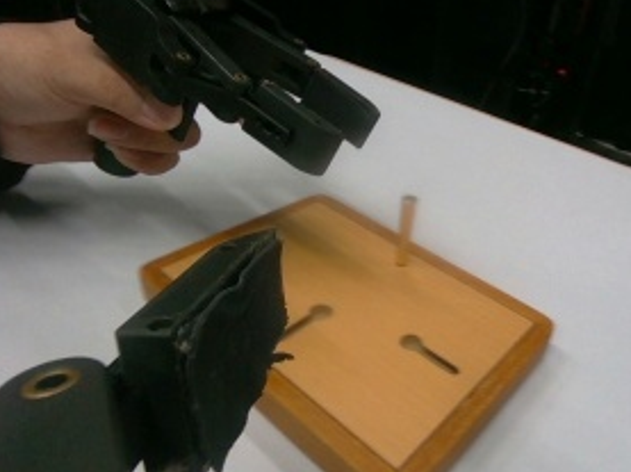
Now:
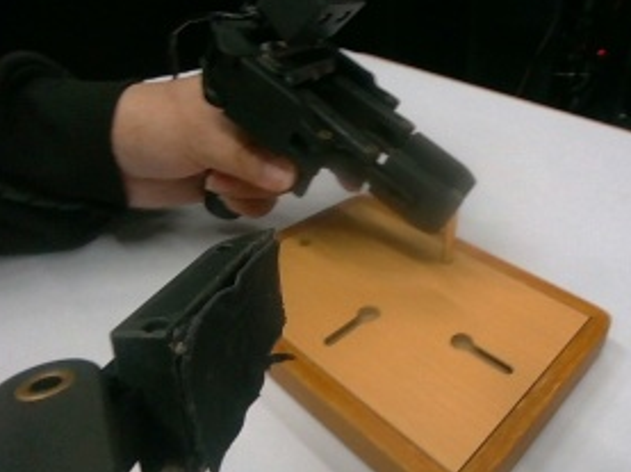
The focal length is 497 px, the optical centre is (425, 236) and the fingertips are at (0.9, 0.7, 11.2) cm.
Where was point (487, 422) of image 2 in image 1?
[431, 419]
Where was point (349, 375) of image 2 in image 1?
[299, 370]
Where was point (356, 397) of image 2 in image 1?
[304, 393]
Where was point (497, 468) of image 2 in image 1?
[439, 464]
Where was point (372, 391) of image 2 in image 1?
[321, 387]
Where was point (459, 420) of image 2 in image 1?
[404, 417]
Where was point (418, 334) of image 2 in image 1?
[369, 333]
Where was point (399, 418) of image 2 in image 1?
[346, 414]
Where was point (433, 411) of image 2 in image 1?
[380, 408]
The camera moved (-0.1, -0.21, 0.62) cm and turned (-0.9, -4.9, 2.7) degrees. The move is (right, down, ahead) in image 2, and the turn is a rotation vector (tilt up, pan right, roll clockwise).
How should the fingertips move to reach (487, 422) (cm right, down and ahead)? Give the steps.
Same point in image 1: (431, 419)
Lens distortion: small
Corrected for the turn = (431, 419) rotated by (0.9, 4.9, -2.7) degrees = (482, 410)
Disparity in y = 410 - 422 = -12 px
Pixels from centre = 410 - 236 = 174 px
Depth = (focal length * move down - pixels from centre * move ahead) / disparity = (497 * (-0.21) - 174 * 0.62) / (-12) = (-104.37 - 107.88) / (-12) = -212.25 / (-12) = 17.7 cm
Right of the camera = (x - centre x) * depth / focal length = (487 - 425) * 17.7 / 497 = 2.2 cm
Down from the camera = (y - centre y) * depth / focal length = (422 - 236) * 17.7 / 497 = 6.6 cm
From the fingertips = (right, down, depth) - fingertips = (2.2, 6.6, 17.7) - (0.9, 0.7, 11.2) = (1.3, 5.9, 6.5) cm
Between the fingers? no
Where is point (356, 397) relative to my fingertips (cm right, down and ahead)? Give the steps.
Same point in image 1: (304, 393)
Lens distortion: small
Corrected for the turn = (304, 393) rotated by (0.9, 4.9, -2.7) degrees = (356, 386)
Disparity in y = 386 - 397 = -11 px
Pixels from centre = 386 - 236 = 150 px
Depth = (focal length * move down - pixels from centre * move ahead) / disparity = (497 * (-0.21) - 150 * 0.62) / (-11) = (-104.37 - 93) / (-11) = -197.37 / (-11) = 17.9 cm
Right of the camera = (x - centre x) * depth / focal length = (356 - 425) * 17.9 / 497 = -2.5 cm
Down from the camera = (y - centre y) * depth / focal length = (397 - 236) * 17.9 / 497 = 5.8 cm
From the fingertips = (right, down, depth) - fingertips = (-2.5, 5.8, 17.9) - (0.9, 0.7, 11.2) = (-3.4, 5.1, 6.7) cm
Between the fingers? no
